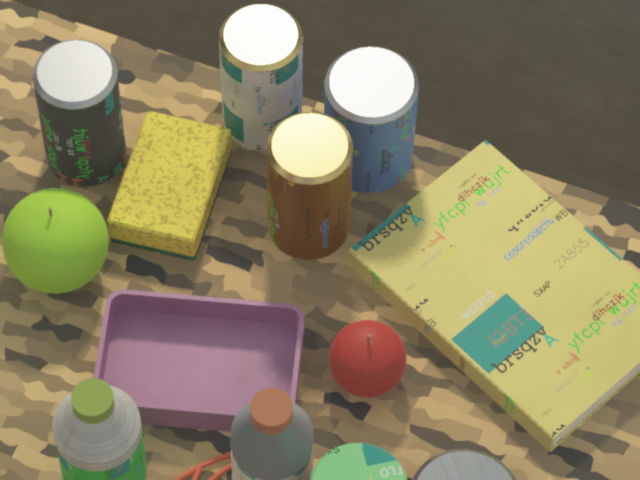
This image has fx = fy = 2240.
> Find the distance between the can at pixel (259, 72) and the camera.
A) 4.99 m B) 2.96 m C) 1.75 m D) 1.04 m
C
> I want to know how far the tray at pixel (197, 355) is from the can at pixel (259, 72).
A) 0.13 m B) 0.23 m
B
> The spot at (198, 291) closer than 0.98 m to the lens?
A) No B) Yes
A
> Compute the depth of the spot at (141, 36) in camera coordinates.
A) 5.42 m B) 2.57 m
B
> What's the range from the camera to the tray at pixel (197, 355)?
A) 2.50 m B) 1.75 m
B
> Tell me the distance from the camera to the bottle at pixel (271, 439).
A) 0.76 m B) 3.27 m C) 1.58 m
C
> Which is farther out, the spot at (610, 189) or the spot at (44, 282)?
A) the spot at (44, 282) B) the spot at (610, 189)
B
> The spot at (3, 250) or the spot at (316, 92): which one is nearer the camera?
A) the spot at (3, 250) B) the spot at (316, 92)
A
